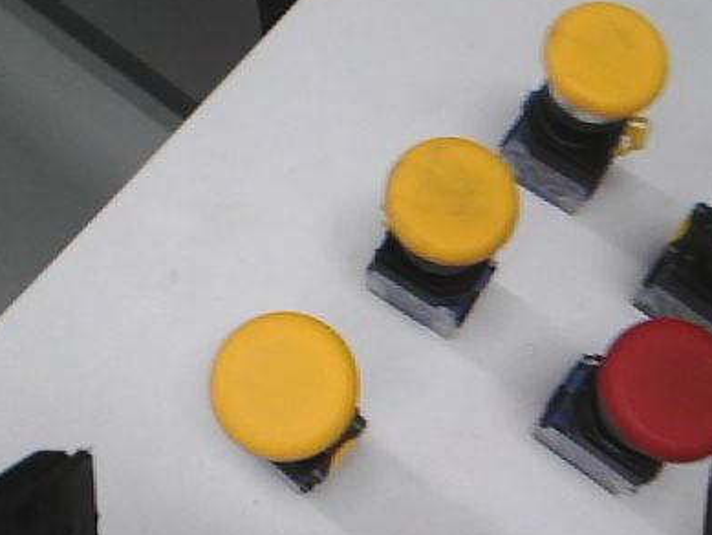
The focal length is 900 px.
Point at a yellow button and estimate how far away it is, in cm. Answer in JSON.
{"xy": [284, 383], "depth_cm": 22.7}
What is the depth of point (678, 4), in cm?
36.4
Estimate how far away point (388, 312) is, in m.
0.31
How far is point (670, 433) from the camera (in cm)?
23.1
